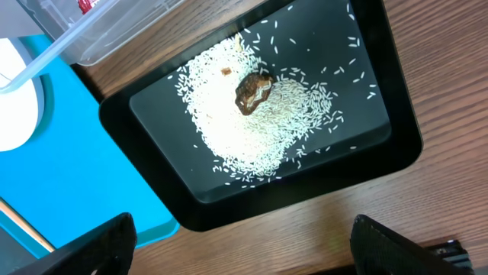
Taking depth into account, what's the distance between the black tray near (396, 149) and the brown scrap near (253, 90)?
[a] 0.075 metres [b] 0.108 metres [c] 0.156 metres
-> c
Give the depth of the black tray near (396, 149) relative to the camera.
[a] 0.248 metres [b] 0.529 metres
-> a
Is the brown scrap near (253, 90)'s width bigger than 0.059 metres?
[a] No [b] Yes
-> a
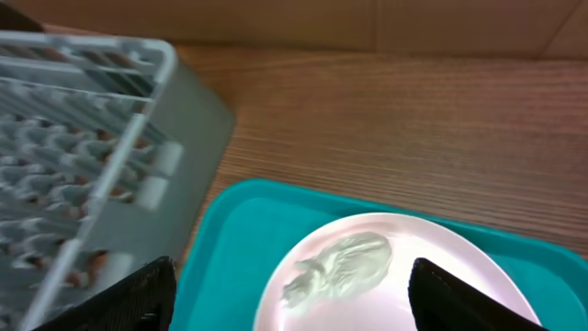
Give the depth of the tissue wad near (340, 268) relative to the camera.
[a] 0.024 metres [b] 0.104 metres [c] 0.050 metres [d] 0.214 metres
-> d
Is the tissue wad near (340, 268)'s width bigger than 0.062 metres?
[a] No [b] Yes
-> a
